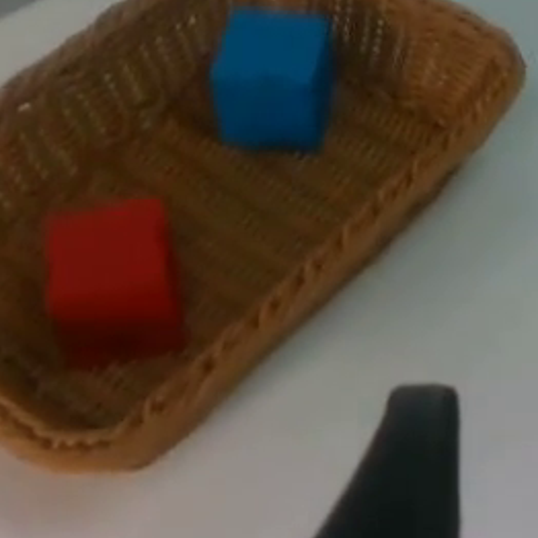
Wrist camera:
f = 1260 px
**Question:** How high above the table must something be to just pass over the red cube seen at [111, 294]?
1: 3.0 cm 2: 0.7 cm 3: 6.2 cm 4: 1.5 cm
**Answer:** 3

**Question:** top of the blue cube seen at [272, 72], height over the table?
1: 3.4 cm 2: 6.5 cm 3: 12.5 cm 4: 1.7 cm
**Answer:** 2

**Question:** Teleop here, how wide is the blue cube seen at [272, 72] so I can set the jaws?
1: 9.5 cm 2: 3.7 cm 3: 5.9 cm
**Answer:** 3

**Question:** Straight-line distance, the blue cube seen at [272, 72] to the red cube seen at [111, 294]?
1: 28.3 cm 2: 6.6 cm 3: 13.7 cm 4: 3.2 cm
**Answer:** 3

